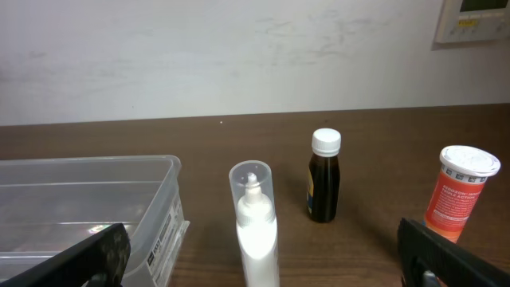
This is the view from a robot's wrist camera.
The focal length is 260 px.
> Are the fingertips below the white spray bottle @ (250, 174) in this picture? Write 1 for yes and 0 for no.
1.
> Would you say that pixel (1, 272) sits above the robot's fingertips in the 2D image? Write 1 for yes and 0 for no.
0.
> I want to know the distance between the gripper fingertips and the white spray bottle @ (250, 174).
About 8.9 cm straight-line.
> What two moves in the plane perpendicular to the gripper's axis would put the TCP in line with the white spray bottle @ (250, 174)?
Move 0.2 cm left and 2.5 cm down.
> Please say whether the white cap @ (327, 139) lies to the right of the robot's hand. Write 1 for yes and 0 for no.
1
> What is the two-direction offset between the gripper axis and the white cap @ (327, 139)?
Shift 7.8 cm right and 4.0 cm down.
